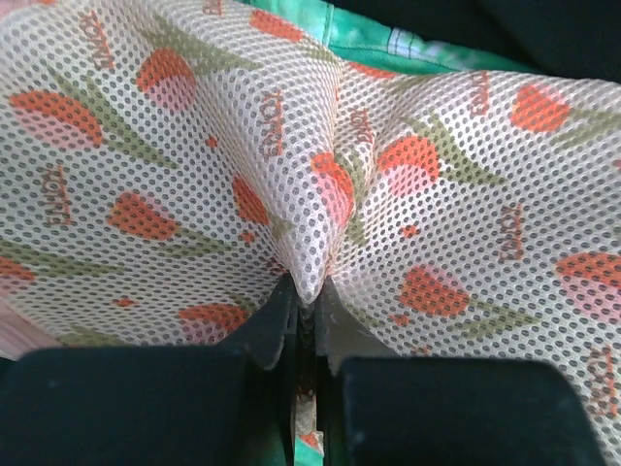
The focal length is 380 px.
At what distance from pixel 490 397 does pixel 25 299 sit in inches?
6.22

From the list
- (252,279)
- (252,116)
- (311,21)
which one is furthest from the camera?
(311,21)

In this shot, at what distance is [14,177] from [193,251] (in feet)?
0.219

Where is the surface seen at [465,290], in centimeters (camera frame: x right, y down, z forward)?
(5.4, 1.9, 13.2)

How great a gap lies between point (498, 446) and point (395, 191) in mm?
111

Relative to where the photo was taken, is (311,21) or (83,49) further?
(311,21)

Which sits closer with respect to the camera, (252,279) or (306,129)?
(306,129)

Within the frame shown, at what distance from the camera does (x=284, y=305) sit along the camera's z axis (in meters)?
0.110

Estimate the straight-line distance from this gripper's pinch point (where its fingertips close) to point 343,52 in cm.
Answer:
10.9

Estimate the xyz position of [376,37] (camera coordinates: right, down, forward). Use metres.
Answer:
(0.030, -0.091, 0.171)

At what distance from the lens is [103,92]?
0.135m

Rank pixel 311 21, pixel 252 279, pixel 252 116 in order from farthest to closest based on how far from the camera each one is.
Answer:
pixel 311 21, pixel 252 279, pixel 252 116

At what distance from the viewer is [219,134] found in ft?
0.427

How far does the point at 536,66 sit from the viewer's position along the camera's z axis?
145 mm

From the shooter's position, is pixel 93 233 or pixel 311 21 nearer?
pixel 93 233

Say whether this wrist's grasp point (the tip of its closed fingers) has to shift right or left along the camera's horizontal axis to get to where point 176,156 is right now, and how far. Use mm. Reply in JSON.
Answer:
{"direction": "left", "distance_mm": 48}

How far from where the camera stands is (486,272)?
13.3 centimetres

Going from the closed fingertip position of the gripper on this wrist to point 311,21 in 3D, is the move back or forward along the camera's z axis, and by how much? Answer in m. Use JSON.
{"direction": "forward", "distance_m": 0.025}

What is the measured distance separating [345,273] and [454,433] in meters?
0.104

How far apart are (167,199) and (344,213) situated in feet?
0.216

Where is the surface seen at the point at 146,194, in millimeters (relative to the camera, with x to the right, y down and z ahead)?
(-61, -15, 138)

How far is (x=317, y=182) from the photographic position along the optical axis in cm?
11.5

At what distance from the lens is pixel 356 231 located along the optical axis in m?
0.133

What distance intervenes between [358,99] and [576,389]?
0.127 m

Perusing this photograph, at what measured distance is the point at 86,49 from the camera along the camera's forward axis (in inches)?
5.29

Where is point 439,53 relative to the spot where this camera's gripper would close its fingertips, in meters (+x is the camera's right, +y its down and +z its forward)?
(0.058, -0.099, 0.016)

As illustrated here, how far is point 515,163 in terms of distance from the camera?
0.136 meters
